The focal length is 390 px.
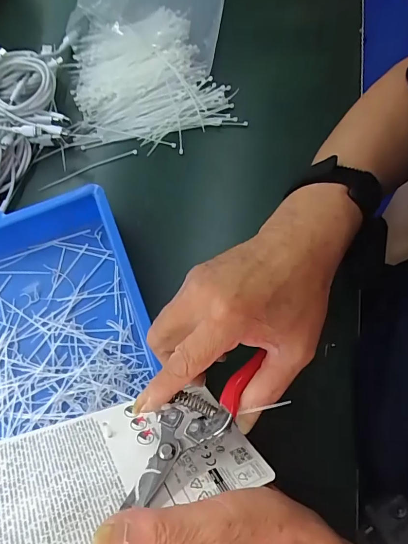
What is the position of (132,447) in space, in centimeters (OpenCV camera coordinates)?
(-4.7, 11.7, 25.0)

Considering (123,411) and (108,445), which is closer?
(108,445)

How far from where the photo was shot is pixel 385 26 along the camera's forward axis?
0.805m

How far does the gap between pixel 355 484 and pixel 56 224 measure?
370mm

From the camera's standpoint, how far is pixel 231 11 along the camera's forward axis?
0.555 meters

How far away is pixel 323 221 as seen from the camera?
28.1 centimetres

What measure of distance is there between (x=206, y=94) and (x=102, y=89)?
122mm

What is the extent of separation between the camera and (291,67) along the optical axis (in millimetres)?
684

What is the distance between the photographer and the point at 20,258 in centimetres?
39.3

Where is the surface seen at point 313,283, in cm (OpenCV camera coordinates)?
(7.0, 0.8, 25.5)

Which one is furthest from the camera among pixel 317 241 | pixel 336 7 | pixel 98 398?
pixel 336 7

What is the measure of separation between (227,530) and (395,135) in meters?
0.321

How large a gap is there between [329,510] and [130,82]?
1.584ft

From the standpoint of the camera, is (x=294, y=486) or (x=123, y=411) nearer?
(x=123, y=411)

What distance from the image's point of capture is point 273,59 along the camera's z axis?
66.0 centimetres

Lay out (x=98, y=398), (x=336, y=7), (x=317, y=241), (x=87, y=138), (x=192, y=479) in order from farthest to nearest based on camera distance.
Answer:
(x=336, y=7)
(x=87, y=138)
(x=98, y=398)
(x=317, y=241)
(x=192, y=479)

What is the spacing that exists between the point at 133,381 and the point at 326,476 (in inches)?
7.40

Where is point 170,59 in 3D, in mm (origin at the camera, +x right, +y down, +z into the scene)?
(-41, -253, 473)

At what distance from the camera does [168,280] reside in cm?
53.8

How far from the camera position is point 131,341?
36.1cm

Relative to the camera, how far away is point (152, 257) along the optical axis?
511 mm

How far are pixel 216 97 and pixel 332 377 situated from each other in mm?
333
